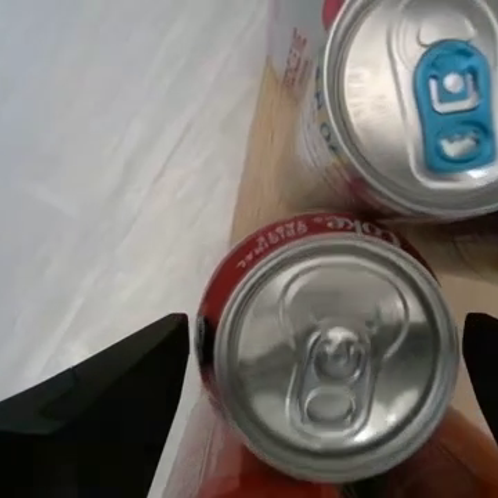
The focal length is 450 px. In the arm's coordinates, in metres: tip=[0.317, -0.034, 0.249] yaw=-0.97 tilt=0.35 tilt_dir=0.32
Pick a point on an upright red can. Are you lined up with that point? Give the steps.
Upright red can: at (325, 352)
Going straight down, the gripper lands at: (322, 331)
Error right in the picture ≈ -0.002 m
Error up in the picture ≈ -0.002 m
Picture right, in the arm's axes = (cos(yaw), sin(yaw)) = (cos(-0.97), sin(-0.97)) = (0.565, -0.825)
Picture up, in the arm's axes = (-sin(yaw), cos(yaw)) = (0.825, 0.565)
Move = error right × picture right + error up × picture up = -0.002 × (0.565, -0.825) + (-0.002) × (0.825, 0.565) = (-0.003, 0.001) m
New position = tip + move = (0.317, -0.034) + (-0.003, 0.001) = (0.314, -0.033) m
Length of the move = √((-0.003)² + 0.001²) = 0.003 m
Lined up (within 0.02 m)? 0.003 < 0.02, so yes
